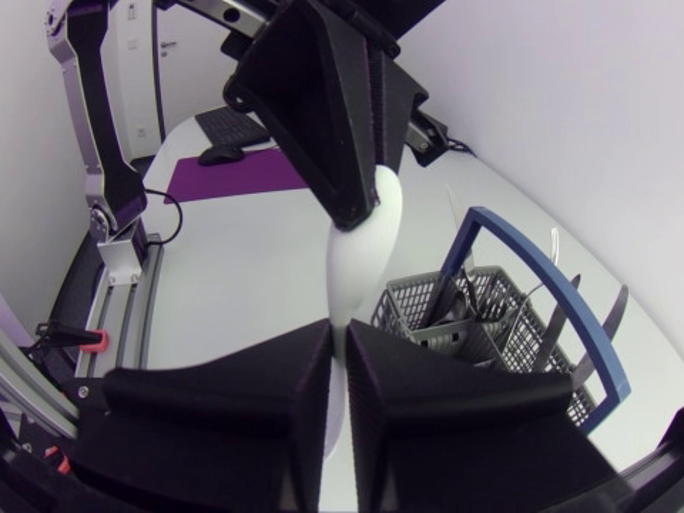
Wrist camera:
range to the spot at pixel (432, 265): 529 millimetres
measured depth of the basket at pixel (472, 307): 311 millimetres
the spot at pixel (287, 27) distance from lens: 92 millimetres
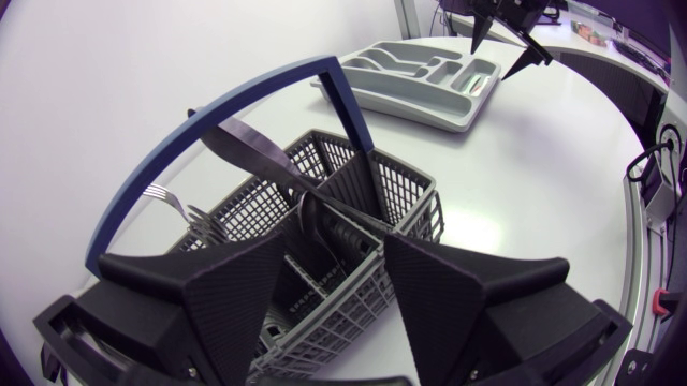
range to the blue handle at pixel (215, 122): 113 millimetres
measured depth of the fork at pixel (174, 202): 198 millimetres
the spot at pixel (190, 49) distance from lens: 496 millimetres
